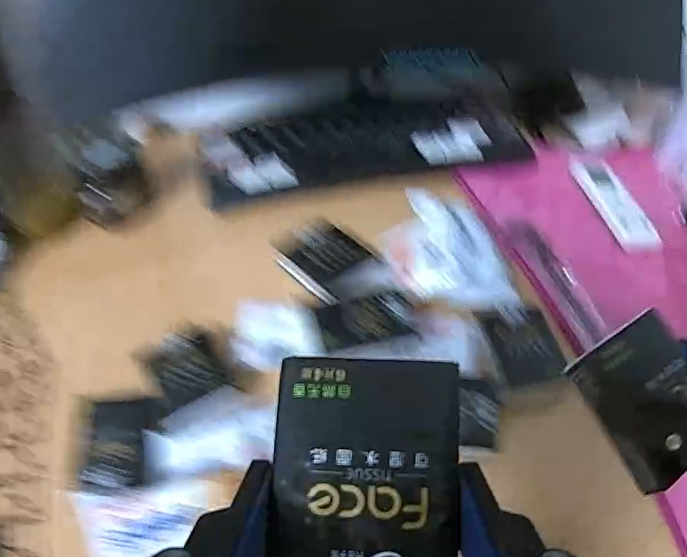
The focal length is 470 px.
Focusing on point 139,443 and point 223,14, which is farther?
point 223,14

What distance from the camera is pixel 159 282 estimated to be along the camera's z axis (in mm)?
337

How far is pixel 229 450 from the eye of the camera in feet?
0.720

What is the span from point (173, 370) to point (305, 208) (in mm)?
185

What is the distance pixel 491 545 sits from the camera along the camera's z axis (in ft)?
0.247

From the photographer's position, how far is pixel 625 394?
0.458 feet

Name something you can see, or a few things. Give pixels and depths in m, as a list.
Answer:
- black keyboard [365, 146]: 0.404 m

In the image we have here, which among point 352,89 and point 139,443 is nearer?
point 139,443

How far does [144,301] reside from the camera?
1.061 feet

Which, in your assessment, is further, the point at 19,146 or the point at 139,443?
the point at 19,146

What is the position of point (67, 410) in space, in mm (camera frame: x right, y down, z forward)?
(-186, 81, 262)

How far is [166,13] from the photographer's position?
0.256 metres

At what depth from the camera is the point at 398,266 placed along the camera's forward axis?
12.56 inches

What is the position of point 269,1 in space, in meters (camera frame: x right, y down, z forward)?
(-0.049, -0.186, 0.268)

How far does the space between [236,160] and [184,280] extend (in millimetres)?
125

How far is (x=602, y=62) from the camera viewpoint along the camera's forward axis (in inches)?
13.00

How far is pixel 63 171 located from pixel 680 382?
1.529ft

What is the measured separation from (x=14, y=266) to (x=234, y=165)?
0.231m
